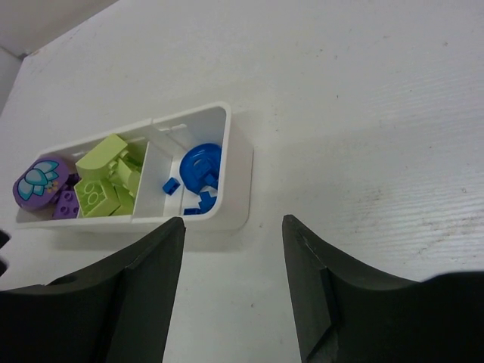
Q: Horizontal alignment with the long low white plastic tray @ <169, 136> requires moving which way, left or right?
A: Left
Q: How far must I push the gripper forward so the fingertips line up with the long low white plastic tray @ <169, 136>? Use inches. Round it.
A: Around 6 inches
